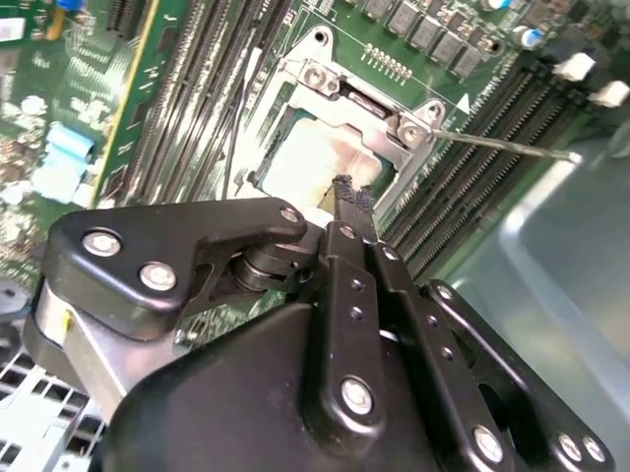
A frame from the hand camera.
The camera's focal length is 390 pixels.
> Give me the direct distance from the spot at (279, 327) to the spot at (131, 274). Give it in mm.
About 30mm, straight-line.
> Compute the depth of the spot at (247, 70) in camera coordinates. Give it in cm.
The depth is 15.6cm.
